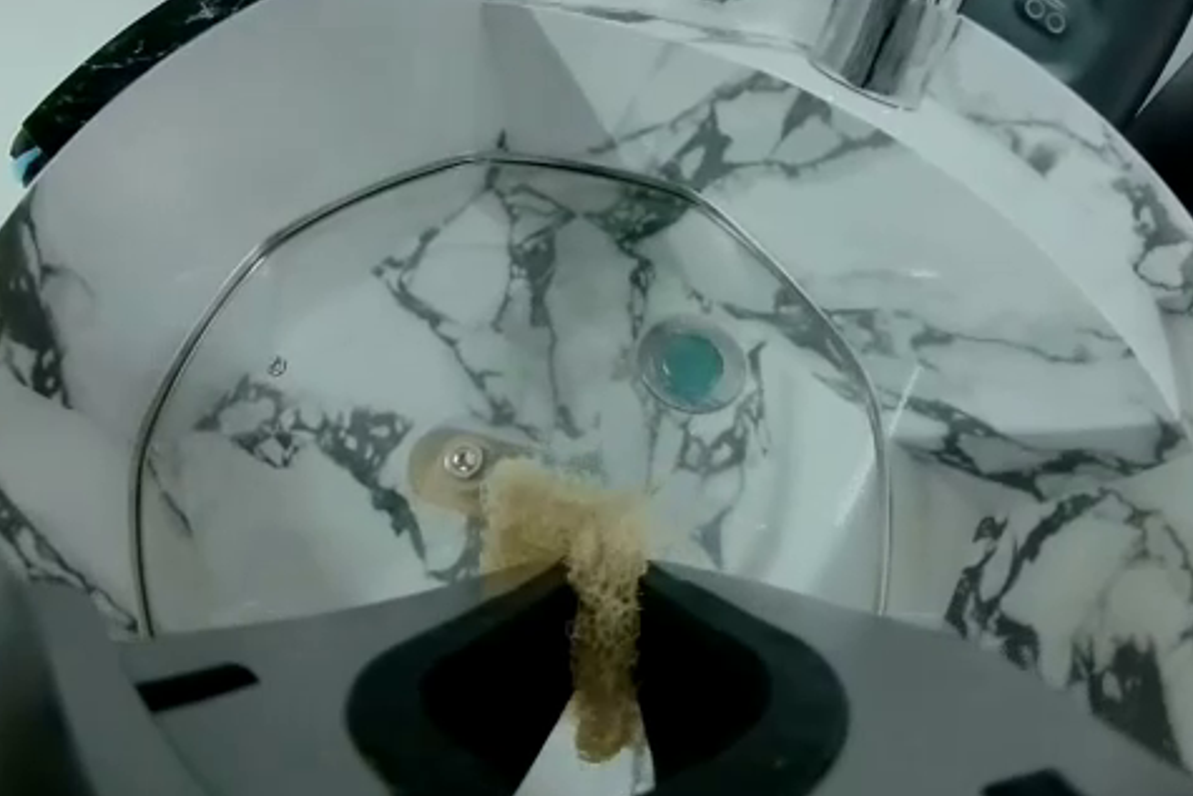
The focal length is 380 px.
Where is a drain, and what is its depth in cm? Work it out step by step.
Position in the image: (691, 367)
Endpoints: (652, 327), (728, 403)
Apparent span = sqrt((728 - 652)^2 + (403 - 327)^2) = 107 px
Real span ≈ 5.8 cm
Distance from the camera = focal length * real span / apparent span = 380 * 5.8 / 107 = 20.6 cm
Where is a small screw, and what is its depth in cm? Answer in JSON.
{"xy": [463, 460], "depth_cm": 13.5}
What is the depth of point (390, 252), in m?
0.228
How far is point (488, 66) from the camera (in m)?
0.190
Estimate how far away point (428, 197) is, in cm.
22.7
